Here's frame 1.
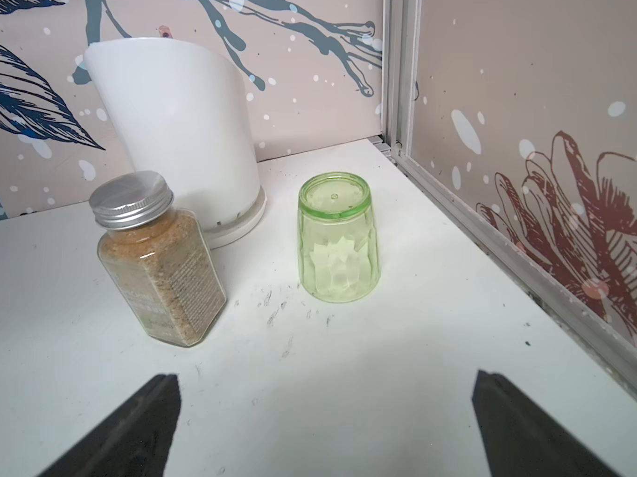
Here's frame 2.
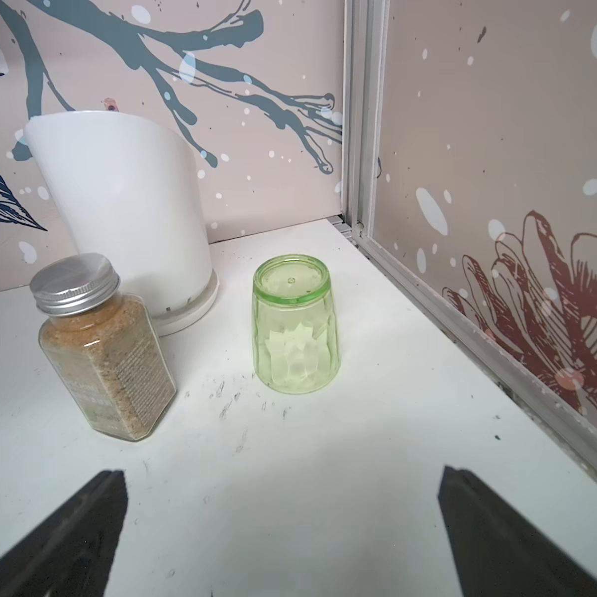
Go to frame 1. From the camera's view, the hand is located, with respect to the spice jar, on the right.
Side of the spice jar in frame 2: left.
